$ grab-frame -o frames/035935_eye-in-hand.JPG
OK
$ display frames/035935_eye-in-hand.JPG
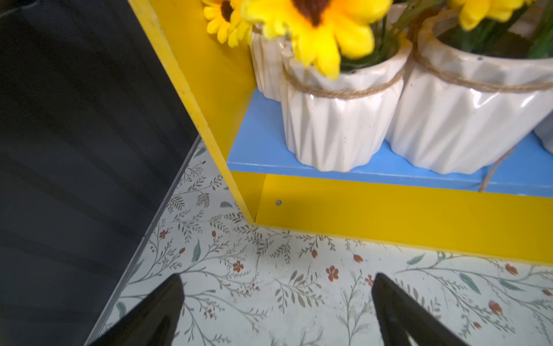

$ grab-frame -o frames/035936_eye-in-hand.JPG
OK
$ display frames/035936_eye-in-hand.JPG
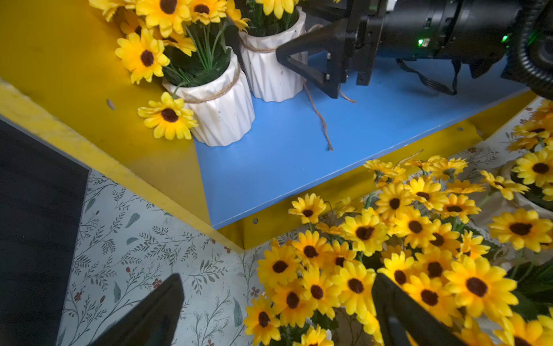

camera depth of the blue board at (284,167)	23.0cm
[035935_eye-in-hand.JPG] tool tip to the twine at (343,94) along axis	6.2cm
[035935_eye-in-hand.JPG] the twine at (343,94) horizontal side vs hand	right
